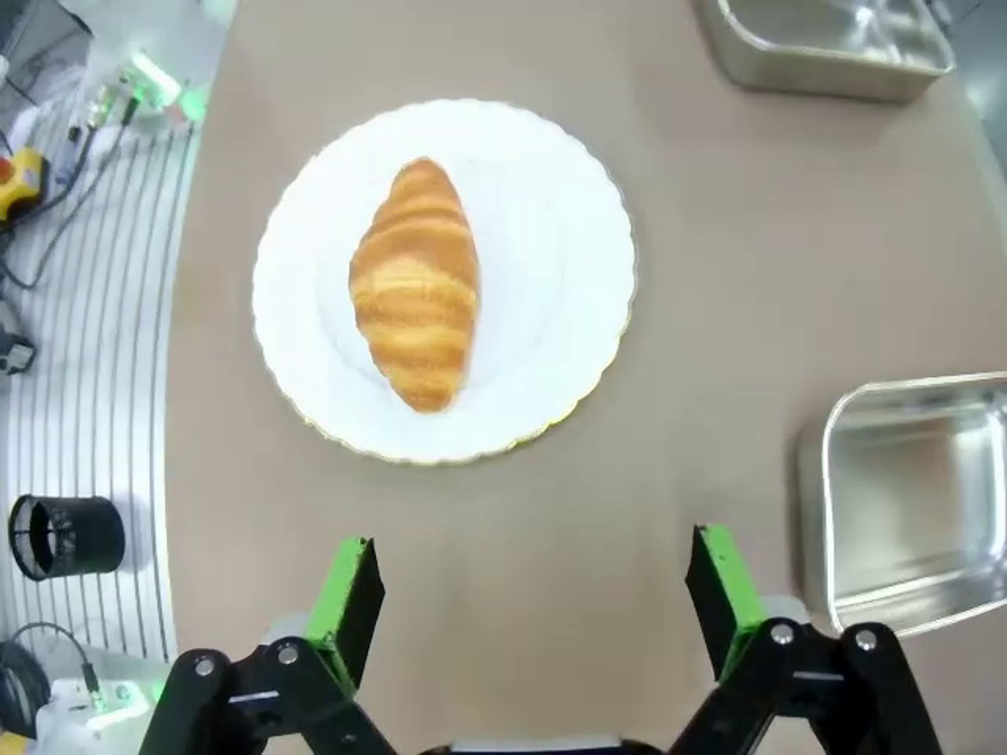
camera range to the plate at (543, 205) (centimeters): 32
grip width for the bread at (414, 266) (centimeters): 7
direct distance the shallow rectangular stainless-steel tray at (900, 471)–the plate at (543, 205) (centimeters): 26
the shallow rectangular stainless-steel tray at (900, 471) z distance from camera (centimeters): 27
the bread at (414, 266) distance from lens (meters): 0.27
